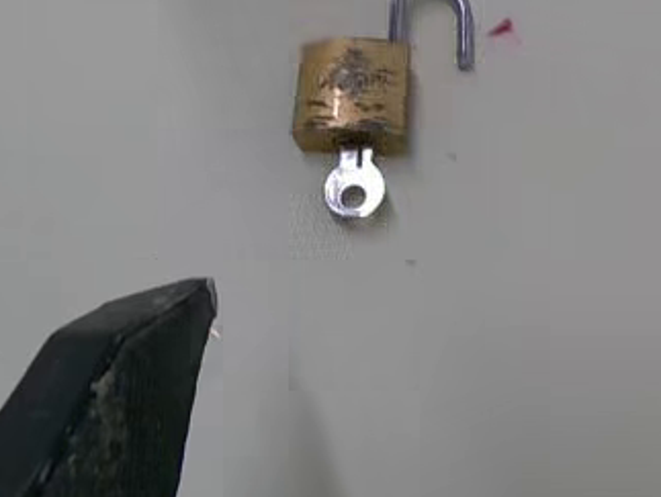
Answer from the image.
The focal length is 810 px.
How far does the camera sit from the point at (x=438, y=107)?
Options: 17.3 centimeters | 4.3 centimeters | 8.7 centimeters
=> 17.3 centimeters
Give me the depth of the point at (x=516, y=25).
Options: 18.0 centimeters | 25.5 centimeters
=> 18.0 centimeters
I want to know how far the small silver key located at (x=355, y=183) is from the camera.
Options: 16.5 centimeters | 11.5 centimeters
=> 16.5 centimeters
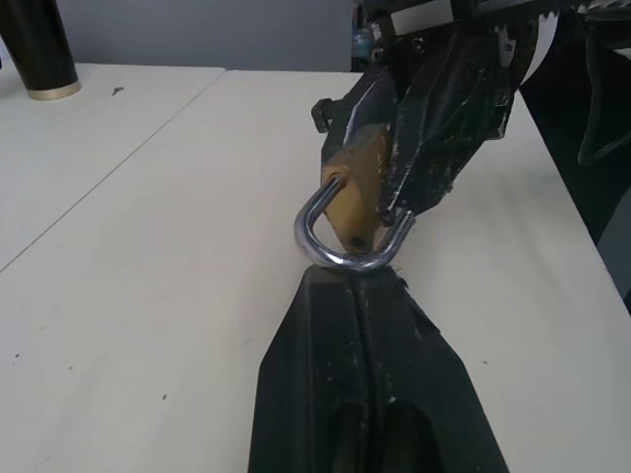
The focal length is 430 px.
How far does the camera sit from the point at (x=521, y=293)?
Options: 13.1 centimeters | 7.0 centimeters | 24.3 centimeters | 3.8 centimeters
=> 24.3 centimeters
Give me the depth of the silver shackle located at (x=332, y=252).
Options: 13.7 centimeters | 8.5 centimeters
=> 8.5 centimeters
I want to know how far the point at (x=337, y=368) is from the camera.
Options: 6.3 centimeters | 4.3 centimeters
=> 6.3 centimeters
